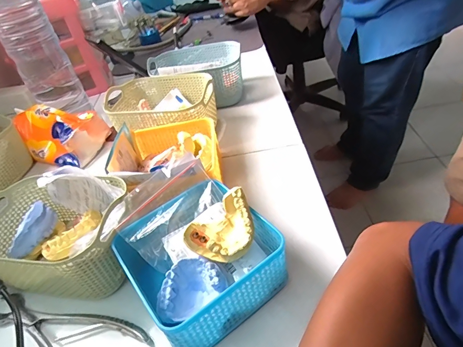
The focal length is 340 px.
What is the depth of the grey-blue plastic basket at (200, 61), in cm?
64.6
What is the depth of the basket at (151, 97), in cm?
56.0
